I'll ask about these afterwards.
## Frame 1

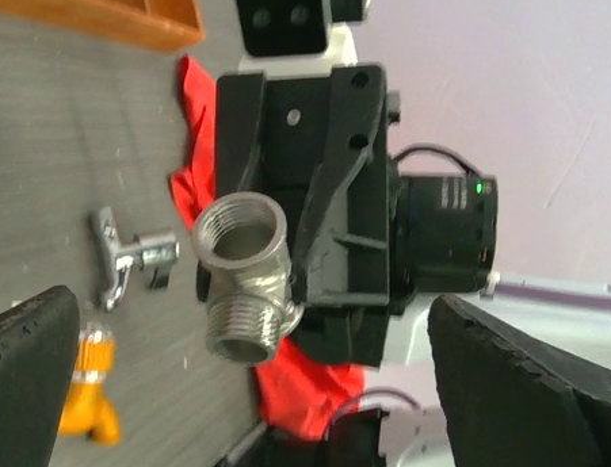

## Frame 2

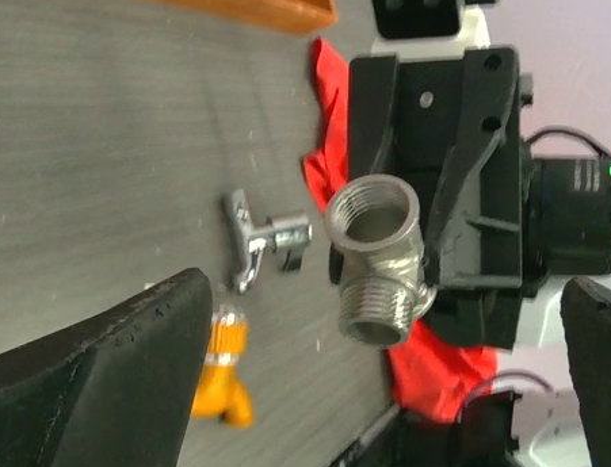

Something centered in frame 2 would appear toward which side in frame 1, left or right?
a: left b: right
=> a
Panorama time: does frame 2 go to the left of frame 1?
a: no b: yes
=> b
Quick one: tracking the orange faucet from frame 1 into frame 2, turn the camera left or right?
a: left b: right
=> b
